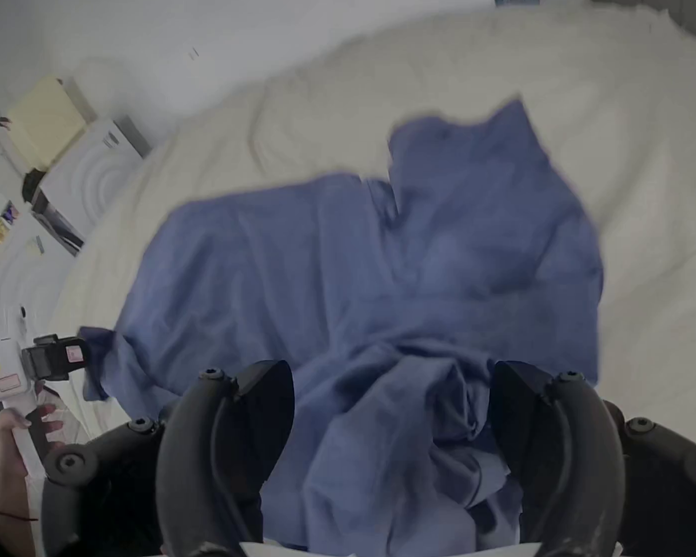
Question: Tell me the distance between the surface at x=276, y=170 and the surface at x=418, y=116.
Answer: 198 millimeters

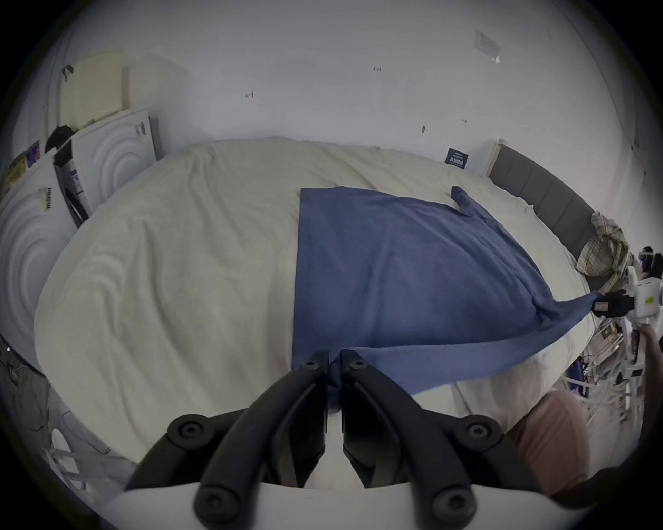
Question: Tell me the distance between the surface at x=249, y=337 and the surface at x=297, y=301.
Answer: 74 millimeters

